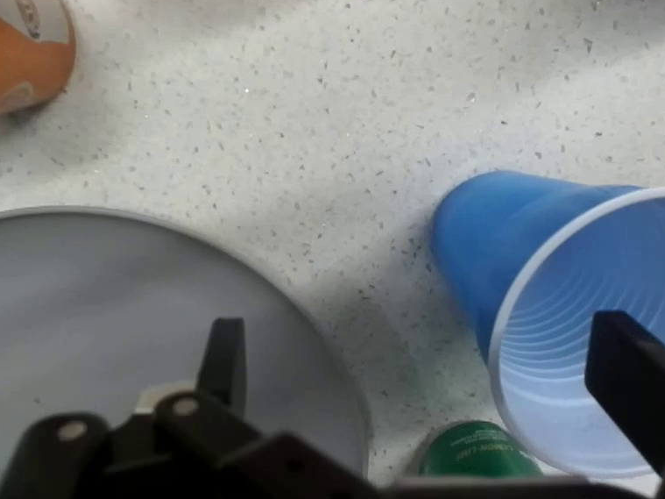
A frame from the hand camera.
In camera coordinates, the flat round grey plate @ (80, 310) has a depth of 281 mm.
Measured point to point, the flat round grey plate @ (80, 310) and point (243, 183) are 93 mm apart.
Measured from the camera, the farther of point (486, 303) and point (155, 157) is point (155, 157).
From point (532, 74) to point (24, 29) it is 199 mm.
